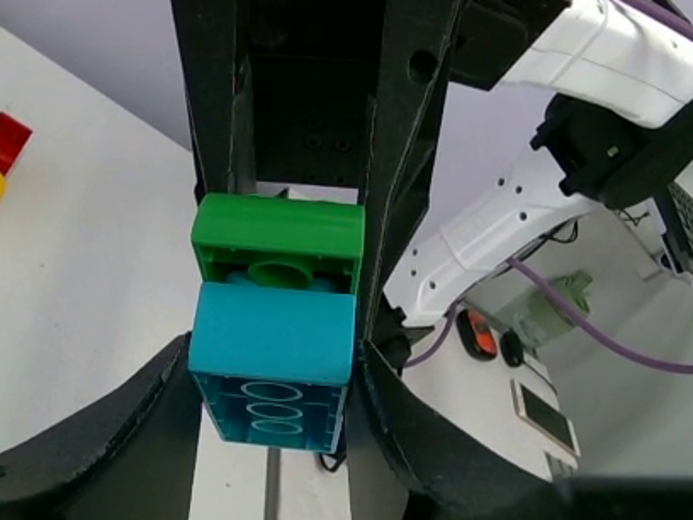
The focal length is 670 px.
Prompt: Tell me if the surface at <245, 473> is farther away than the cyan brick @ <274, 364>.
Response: yes

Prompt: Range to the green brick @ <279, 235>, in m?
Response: 0.122 metres or so.

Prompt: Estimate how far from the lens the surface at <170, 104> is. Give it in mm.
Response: The surface at <170, 104> sits about 805 millimetres away.

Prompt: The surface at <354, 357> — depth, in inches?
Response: That's 5.1 inches.

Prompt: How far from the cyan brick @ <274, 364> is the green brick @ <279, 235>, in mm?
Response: Looks like 24 millimetres.

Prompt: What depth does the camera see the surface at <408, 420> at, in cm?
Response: Close to 9.6 centimetres.

